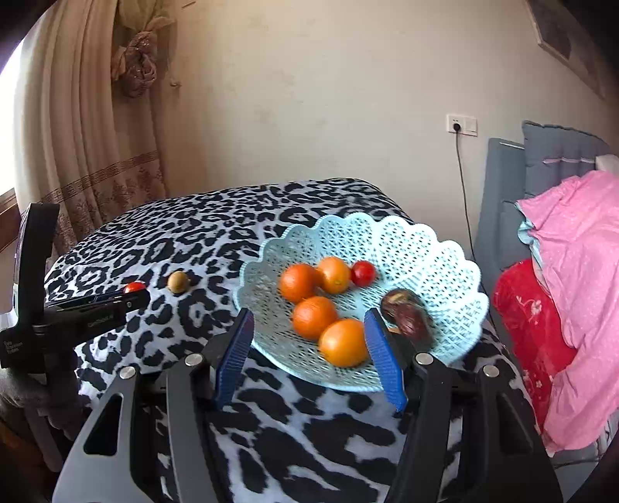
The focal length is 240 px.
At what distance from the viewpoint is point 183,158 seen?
41.44 inches

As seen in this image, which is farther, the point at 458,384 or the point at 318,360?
the point at 318,360

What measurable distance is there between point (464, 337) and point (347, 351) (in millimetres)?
88

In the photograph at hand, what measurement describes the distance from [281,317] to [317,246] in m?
0.102

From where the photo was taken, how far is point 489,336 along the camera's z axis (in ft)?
0.559

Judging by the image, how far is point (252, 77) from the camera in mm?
836

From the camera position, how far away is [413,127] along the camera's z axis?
88.1cm

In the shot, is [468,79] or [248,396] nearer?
[248,396]

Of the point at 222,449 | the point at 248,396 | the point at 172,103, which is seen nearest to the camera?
the point at 222,449

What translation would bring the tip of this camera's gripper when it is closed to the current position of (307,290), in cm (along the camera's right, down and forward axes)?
(0.0, -0.3, 8.4)

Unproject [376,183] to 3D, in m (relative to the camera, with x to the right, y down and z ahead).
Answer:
(0.321, -0.325, 1.030)

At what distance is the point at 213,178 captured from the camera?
3.602 ft

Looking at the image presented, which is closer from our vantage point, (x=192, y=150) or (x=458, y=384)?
(x=458, y=384)

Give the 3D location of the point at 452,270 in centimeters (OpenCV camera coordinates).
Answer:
(14.6, 1.6, 20.6)

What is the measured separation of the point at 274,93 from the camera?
87.1 cm

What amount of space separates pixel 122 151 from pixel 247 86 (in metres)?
0.685

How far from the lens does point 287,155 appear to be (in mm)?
1014

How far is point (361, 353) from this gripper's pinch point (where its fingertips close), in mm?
62

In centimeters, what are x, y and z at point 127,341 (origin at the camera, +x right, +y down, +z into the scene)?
(-20.1, 9.9, 19.9)

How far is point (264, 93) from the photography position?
2.867 ft

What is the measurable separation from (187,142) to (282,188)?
822 mm

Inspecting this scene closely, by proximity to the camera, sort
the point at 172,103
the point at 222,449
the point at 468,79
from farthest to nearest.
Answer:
the point at 172,103
the point at 468,79
the point at 222,449

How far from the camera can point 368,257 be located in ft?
0.907

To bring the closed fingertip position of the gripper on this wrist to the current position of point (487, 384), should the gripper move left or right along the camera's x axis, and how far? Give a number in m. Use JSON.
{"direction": "right", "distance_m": 0.061}

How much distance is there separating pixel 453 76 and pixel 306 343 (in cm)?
124.2

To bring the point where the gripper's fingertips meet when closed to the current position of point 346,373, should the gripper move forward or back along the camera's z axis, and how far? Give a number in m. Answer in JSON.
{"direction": "forward", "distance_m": 0.029}

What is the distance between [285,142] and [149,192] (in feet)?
2.608
